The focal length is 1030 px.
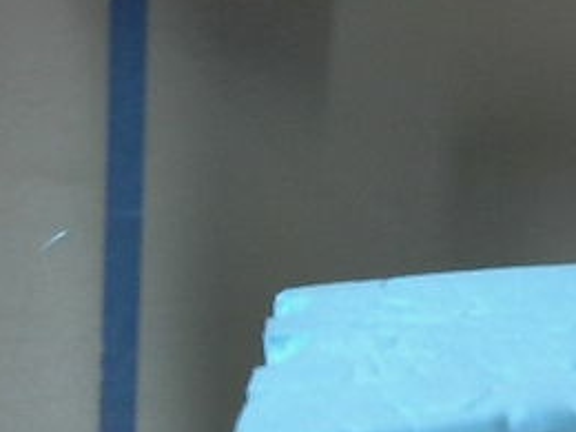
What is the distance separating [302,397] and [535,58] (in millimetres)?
165

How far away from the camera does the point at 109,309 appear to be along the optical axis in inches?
11.25

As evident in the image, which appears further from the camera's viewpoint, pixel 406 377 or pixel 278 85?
pixel 278 85

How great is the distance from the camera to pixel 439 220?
27.4 centimetres

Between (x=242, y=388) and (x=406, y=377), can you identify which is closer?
(x=406, y=377)

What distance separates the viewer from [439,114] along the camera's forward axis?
0.886ft

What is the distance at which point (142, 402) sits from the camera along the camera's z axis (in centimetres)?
28.9

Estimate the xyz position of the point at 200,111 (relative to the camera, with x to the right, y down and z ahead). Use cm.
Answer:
(-2.3, -2.8, 27.5)

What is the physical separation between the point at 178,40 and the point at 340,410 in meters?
0.169

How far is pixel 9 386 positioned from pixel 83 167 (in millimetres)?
64

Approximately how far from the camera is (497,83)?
0.267 metres

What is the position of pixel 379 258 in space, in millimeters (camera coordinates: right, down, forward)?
(25, 11, 277)

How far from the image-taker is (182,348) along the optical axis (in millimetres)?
286

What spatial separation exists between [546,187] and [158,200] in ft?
0.341

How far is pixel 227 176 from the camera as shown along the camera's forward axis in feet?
0.910

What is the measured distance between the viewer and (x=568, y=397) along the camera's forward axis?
4.65 inches

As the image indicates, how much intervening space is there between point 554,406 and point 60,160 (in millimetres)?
191

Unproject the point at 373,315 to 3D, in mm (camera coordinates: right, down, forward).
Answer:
(12, 14, 144)

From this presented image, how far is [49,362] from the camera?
28.9cm

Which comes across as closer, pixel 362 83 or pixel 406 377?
pixel 406 377

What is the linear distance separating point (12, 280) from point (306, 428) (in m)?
0.183
